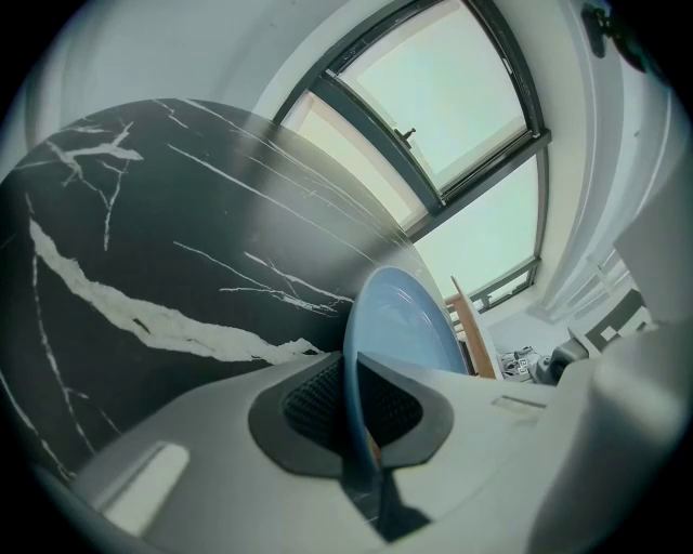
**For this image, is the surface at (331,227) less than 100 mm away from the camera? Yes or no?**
no

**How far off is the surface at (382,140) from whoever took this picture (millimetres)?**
569 mm

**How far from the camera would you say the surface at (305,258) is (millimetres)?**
148 mm

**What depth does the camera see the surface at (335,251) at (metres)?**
0.186 m

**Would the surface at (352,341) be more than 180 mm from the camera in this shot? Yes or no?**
no

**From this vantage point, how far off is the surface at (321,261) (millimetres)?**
160 mm

